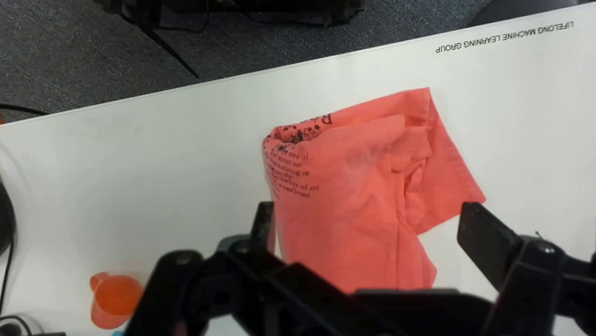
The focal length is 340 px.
Input: Which is farther away in this picture, the surface at (213, 268) or the surface at (261, 73)? Answer in a sentence.
Output: Between the surface at (213, 268) and the surface at (261, 73), the object deeper in the scene is the surface at (261, 73).
Input: In this picture, how far from the camera is the coral sweatshirt at (344, 196)? Tell me briefly.
Output: The coral sweatshirt at (344, 196) sits 0.382 m from the camera.
Input: the depth at the white table at (140, 168)? Answer in a sentence.
Output: The picture puts the white table at (140, 168) at a depth of 0.420 m.
Input: From the camera, how far is the surface at (501, 233)? Answer in a sentence.
Output: Looking through the camera, the surface at (501, 233) is about 0.126 m away.
Input: what is the distance from camera to the surface at (330, 51) minus the distance to the surface at (581, 198)
Answer in a sentence.
Output: In this image, the surface at (330, 51) is behind the surface at (581, 198) by roughly 0.628 m.
Input: What's the spatial distance between the surface at (213, 268) and the coral sweatshirt at (344, 196)? Answer in a sentence.
Output: The surface at (213, 268) and the coral sweatshirt at (344, 196) sit about 0.281 m from each other.
Input: If you measured straight from the white table at (140, 168) to the surface at (516, 153) with a ruler, what would you get? Answer in a sentence.
Output: The estimated distance from the surface at (516, 153) to the white table at (140, 168) is 0.473 m.
